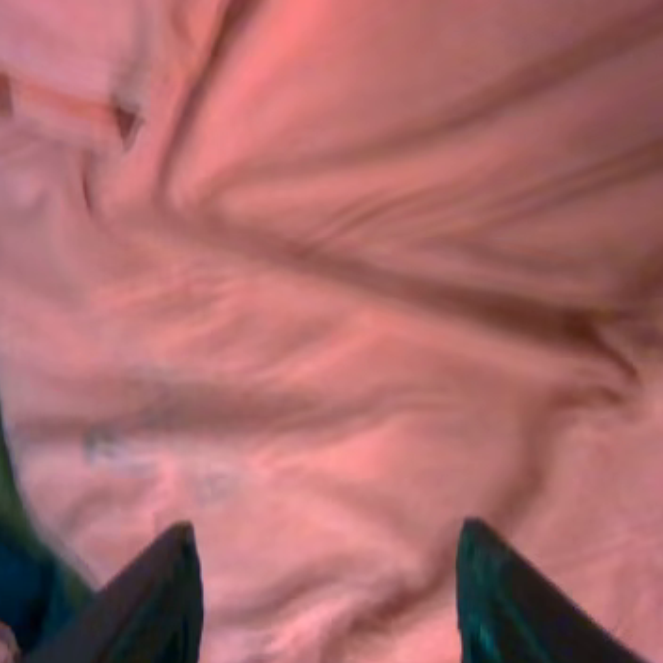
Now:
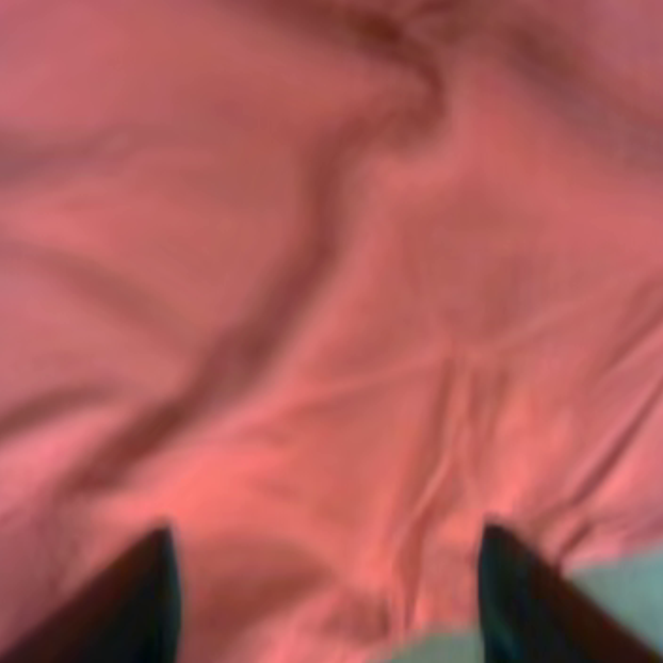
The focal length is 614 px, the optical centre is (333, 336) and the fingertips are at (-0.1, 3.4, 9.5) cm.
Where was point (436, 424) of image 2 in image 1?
[619, 590]
